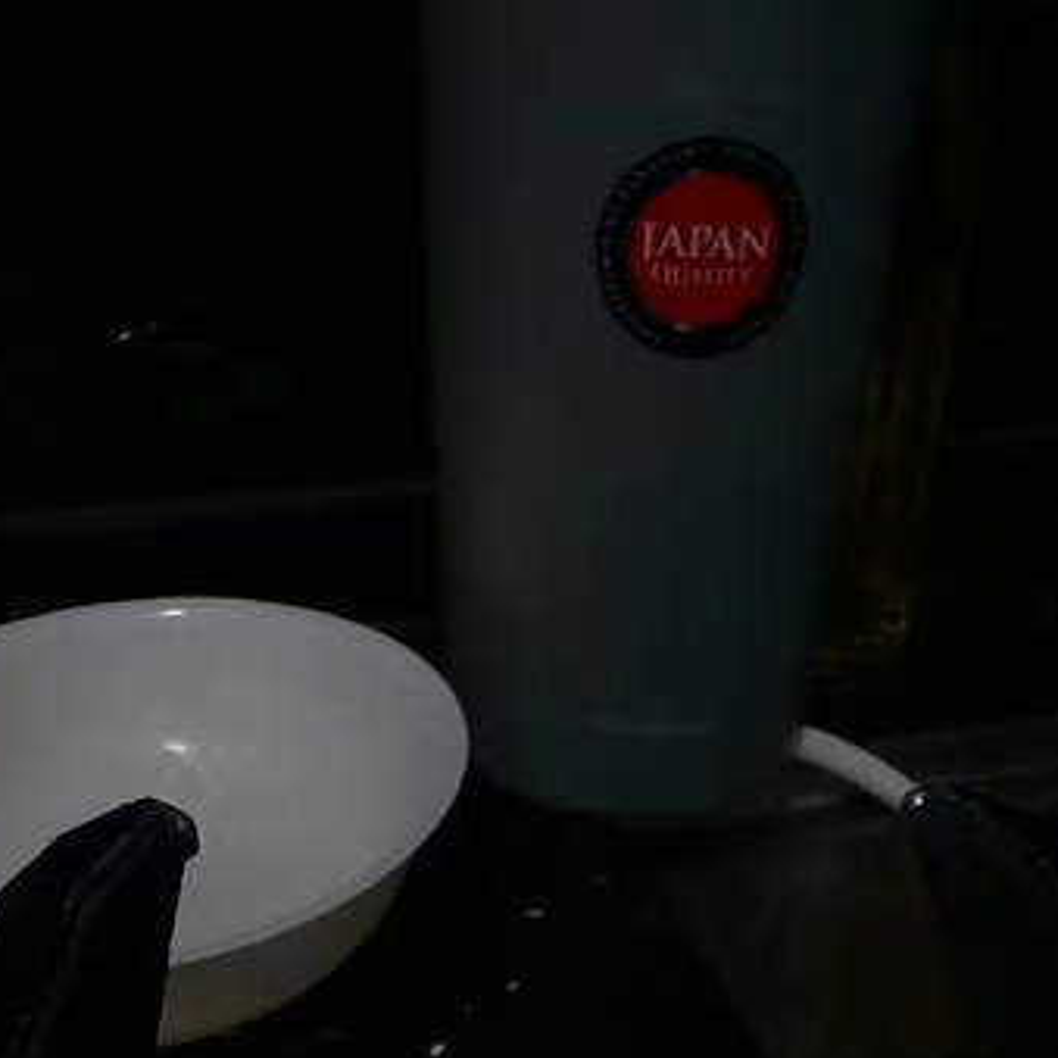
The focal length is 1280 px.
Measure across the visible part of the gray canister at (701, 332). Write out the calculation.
Physical span ~ 10.7 cm
Endpoints: (435, 332), (869, 332)
Span in pixels = 869 - 435 = 434 px
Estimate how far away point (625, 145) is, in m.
0.272
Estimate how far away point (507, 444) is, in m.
0.319
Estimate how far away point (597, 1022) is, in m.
0.291
